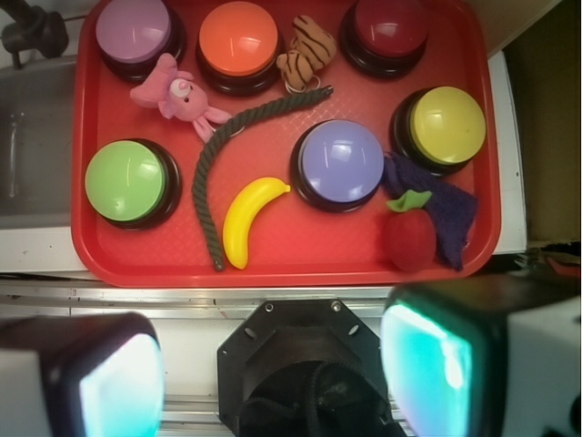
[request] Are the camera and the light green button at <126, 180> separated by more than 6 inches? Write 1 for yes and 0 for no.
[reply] 1
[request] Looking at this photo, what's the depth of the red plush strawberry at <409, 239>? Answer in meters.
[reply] 0.255 meters
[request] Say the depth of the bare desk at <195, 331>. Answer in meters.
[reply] 0.283 meters
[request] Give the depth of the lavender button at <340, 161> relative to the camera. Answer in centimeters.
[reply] 25.9 centimeters
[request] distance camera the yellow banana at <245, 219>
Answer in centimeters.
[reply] 26.8 centimeters
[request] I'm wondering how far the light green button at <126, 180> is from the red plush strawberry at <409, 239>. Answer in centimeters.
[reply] 24.7 centimeters
